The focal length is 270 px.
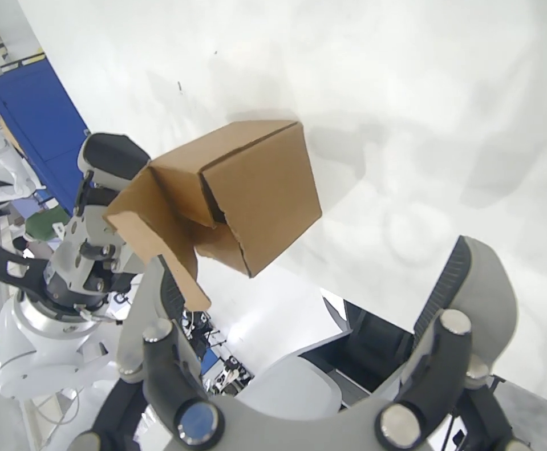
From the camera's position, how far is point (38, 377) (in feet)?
0.854

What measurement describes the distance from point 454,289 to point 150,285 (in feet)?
0.337

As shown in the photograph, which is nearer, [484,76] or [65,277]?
[484,76]

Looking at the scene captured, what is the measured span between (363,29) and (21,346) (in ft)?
1.193

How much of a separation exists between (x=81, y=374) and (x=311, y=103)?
367 mm

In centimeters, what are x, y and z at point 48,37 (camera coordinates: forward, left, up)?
(47.6, 38.4, 32.2)

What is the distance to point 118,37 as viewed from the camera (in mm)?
301

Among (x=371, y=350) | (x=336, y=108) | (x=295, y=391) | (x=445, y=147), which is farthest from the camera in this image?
(x=371, y=350)

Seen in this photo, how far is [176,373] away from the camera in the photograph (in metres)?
0.068

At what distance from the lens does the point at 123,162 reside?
267 mm

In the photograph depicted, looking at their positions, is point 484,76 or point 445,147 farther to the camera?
point 445,147

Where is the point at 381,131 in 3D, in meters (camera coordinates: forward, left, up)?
(0.148, -0.061, 0.052)

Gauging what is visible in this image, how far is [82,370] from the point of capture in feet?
0.988

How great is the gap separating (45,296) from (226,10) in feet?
0.892

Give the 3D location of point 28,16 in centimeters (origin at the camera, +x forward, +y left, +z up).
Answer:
(49.7, 44.6, 37.9)

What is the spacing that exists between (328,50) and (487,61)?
0.247 feet

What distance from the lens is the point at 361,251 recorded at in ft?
0.695

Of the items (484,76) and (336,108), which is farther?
(336,108)

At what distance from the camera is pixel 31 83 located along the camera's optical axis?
0.991 metres

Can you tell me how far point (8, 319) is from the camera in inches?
9.84

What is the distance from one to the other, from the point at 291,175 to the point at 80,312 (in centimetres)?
22.7

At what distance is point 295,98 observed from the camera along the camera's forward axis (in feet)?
0.584

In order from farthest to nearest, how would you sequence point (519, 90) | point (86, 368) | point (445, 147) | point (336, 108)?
point (86, 368)
point (336, 108)
point (445, 147)
point (519, 90)
